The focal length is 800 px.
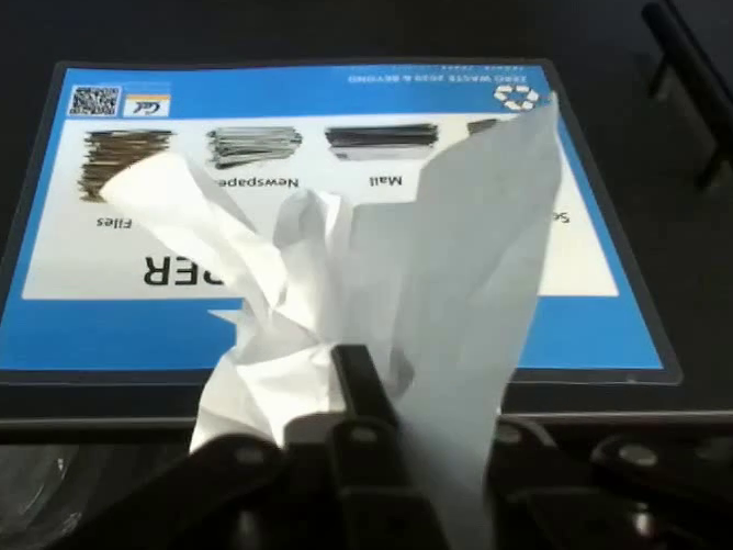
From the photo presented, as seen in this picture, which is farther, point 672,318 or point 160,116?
point 160,116

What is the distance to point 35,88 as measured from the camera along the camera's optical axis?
44.1 centimetres

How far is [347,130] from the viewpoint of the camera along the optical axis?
17.22 inches

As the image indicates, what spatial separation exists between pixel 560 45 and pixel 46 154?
0.308m

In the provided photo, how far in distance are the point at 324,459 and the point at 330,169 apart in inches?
11.98

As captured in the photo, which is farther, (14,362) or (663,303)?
(663,303)

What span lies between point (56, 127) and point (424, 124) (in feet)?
0.654

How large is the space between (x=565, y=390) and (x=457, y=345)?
21.4 centimetres

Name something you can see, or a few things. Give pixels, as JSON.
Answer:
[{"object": "paper", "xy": [296, 295]}]

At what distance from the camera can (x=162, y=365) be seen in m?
0.325

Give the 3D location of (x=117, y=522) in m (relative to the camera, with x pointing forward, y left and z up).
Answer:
(0.099, 0.032, -0.032)

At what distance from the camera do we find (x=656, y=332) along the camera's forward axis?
36.5cm

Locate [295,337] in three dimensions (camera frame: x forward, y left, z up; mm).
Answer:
(187, 17, -15)

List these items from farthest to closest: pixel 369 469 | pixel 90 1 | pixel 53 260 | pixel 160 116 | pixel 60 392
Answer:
pixel 90 1, pixel 160 116, pixel 53 260, pixel 60 392, pixel 369 469

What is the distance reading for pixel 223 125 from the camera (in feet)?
1.417

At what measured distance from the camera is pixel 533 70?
1.599 ft

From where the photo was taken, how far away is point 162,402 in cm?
31.4

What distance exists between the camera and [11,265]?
0.352 metres
